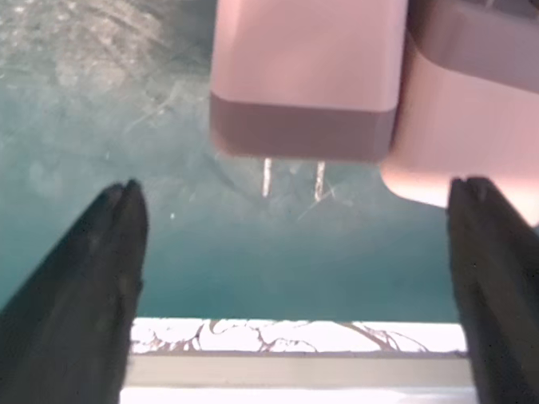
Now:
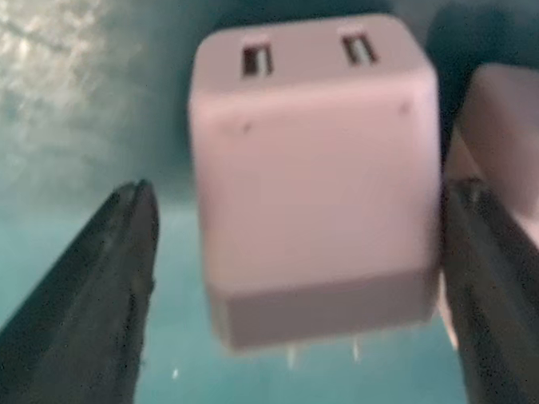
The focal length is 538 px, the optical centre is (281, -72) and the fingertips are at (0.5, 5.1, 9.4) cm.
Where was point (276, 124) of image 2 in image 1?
out of view
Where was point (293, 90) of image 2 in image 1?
out of view
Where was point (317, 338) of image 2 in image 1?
[293, 158]
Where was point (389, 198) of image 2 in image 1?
[363, 48]
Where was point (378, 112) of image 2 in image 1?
out of view
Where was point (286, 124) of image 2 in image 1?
out of view
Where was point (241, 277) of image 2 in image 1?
[240, 90]
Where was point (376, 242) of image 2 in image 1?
[348, 84]
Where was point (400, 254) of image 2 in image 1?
[366, 97]
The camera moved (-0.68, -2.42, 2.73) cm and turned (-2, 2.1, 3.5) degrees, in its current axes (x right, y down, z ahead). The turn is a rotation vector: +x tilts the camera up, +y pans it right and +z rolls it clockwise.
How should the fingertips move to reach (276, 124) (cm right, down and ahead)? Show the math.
Same point in image 1: out of view, so can't triangulate
Estimated depth ≈ 8.3 cm
Right of the camera ≈ -0.1 cm
Down from the camera ≈ 2.8 cm
Offset = (right, down, depth) − fingertips = (-0.1, 2.8, 8.3) − (0.5, 5.1, 9.4) = (-0.6, -2.3, -1.1) cm
Would closing now pinch that exact spot? no
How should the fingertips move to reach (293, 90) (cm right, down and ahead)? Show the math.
Same point in image 1: out of view, so can't triangulate
Estimated depth ≈ 8.3 cm
Right of the camera = (x − centre x) × depth / focal length = (293 − 281) × 8.3 / 538 = 0.2 cm
Down from the camera = (y − centre y) × depth / focal length = (90 − (-72)) × 8.3 / 538 = 2.5 cm
Offset = (right, down, depth) − fingertips = (0.2, 2.5, 8.3) − (0.5, 5.1, 9.4) = (-0.3, -2.6, -1.1) cm
Would closing now pinch that exact spot? no
